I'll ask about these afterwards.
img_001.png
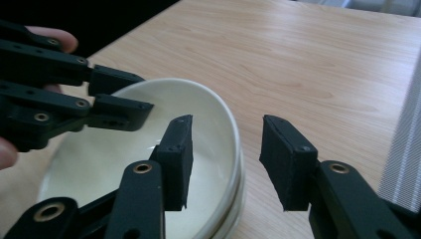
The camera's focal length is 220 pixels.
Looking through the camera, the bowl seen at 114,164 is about 17.1 centimetres away.
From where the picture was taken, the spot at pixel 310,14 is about 41.7 centimetres away.
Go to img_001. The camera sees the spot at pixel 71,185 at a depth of 14.8 centimetres.
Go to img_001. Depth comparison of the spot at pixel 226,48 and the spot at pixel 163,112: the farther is the spot at pixel 226,48.
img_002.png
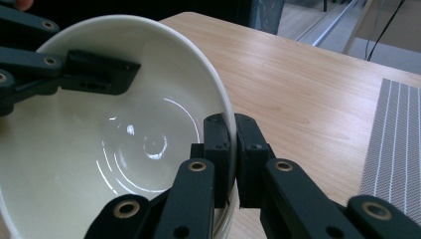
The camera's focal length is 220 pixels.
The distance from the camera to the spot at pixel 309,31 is 232.4 centimetres.
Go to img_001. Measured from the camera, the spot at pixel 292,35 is 37.9 centimetres away.
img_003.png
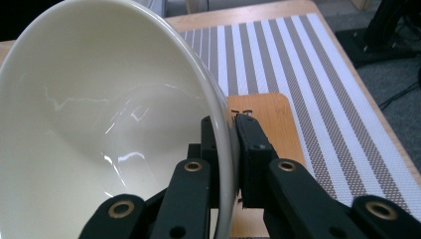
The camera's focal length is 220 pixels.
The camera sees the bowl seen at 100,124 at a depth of 16.1 centimetres.
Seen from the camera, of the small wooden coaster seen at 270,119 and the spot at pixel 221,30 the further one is the spot at pixel 221,30.
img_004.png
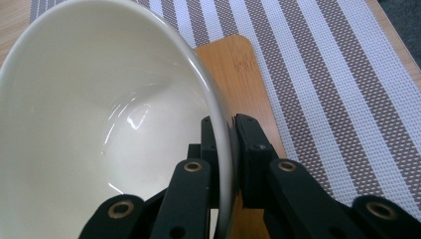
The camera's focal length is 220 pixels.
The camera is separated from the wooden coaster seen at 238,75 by 14.8 centimetres.
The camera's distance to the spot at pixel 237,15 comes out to 16.7 centimetres.
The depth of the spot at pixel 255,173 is 7.4 centimetres.
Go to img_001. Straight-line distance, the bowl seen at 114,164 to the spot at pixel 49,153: 17.5 centimetres.
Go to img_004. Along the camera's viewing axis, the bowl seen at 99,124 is 16.6 centimetres out.
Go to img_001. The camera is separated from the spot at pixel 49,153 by 28.1 centimetres.
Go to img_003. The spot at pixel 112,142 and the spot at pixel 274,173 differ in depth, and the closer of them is the spot at pixel 274,173.
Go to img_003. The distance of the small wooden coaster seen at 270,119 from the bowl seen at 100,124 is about 15.3 centimetres.
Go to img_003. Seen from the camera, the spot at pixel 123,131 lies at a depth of 16.0 centimetres.
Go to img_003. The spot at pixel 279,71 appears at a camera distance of 26.2 centimetres.
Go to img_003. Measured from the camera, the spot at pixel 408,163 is 17.5 centimetres away.
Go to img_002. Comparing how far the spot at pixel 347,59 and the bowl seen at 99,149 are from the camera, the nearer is the bowl seen at 99,149.
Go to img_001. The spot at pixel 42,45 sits 14.5 centimetres from the camera.
